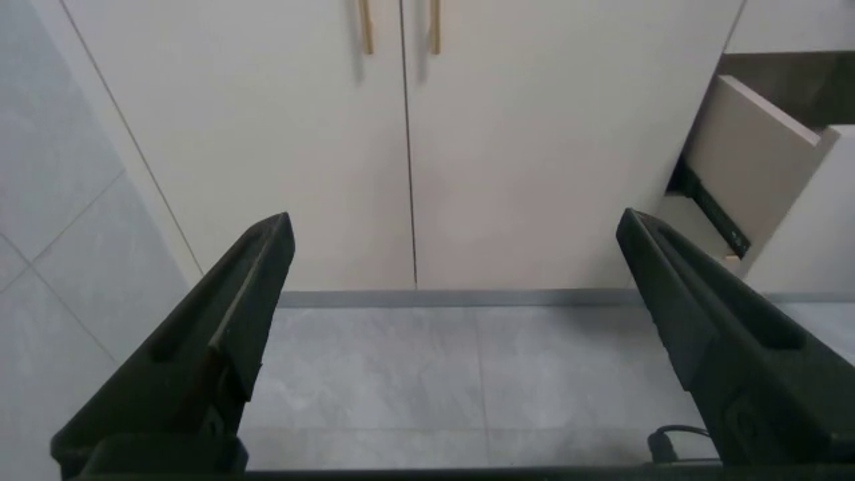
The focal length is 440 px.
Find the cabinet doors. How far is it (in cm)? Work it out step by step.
Position in the image: (508, 134)
Opposite edges: (410, 144), (681, 144)
Apparent size = 681 - 410 = 271 px
Actual size ~ 41.0 cm
Distance from the camera = focal length * actual size / apparent size = 440 * 41.0 / 271 = 66.6 cm
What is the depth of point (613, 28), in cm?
54.7
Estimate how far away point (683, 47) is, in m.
0.565
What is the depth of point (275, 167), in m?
0.676
